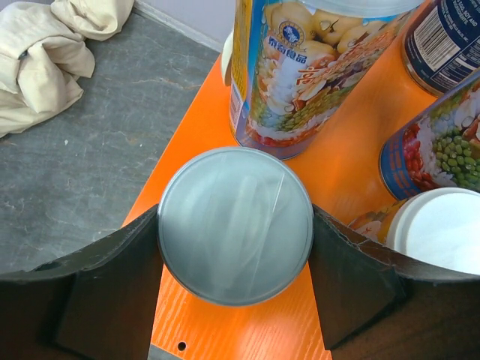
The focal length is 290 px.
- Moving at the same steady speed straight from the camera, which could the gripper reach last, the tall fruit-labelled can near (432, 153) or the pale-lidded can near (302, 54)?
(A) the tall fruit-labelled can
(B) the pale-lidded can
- A
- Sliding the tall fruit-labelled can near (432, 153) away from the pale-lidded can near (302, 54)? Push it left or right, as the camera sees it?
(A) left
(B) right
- B
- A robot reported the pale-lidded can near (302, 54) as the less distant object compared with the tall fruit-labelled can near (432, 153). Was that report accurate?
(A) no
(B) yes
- B
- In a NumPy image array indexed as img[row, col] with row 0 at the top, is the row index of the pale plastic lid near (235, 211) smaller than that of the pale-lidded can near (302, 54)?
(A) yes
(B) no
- B
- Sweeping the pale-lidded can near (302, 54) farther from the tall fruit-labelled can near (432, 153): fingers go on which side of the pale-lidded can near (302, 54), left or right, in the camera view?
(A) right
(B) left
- A
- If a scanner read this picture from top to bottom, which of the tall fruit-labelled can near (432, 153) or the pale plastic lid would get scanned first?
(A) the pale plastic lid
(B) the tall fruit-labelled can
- B
